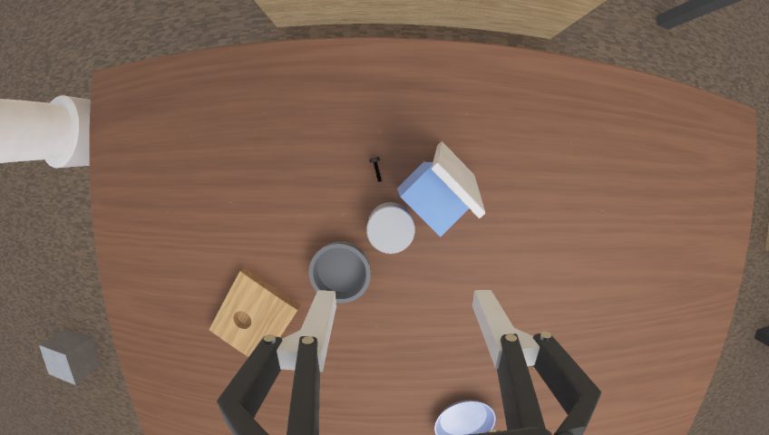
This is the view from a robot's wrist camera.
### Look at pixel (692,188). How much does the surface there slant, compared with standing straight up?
Around 90 degrees.

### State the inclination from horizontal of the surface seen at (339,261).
Around 0 degrees.

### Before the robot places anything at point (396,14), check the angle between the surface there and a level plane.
Around 90 degrees.

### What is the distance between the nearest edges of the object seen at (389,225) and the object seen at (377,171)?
Around 20 mm.

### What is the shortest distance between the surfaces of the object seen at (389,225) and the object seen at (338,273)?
Around 14 mm.

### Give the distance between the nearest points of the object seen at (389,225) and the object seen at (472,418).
Around 191 mm.

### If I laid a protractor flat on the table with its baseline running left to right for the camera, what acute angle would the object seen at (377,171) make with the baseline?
Around 76 degrees.

